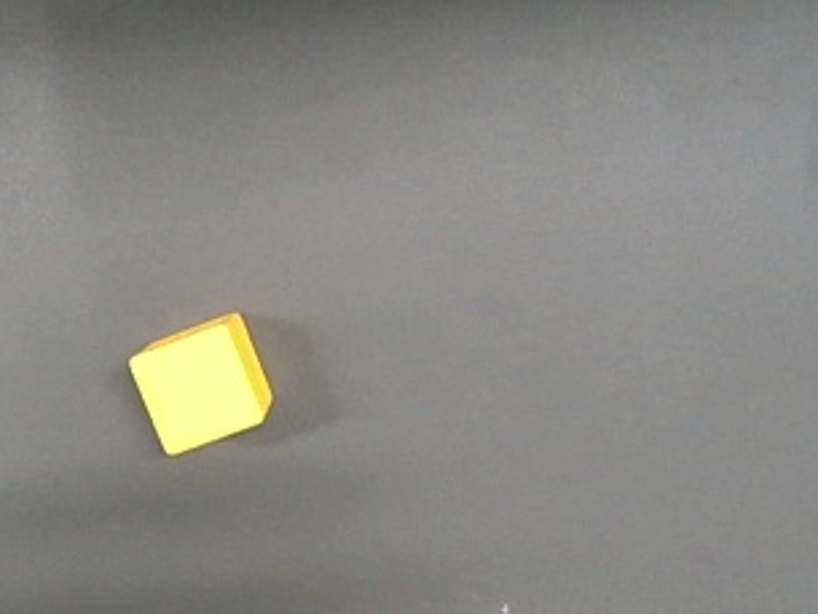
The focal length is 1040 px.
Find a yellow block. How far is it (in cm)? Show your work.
Location: (202, 387)
Opposite edges: (148, 407), (258, 363)
Apparent span = √((258 - 148)² + (407 - 363)²) = 118 px
True span ≈ 5.6 cm
Depth = focal length · true span / apparent span = 1040 · 5.6 / 118 = 49.4 cm
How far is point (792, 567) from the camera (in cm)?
53.9
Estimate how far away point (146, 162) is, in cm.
52.3
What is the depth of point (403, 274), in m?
0.525
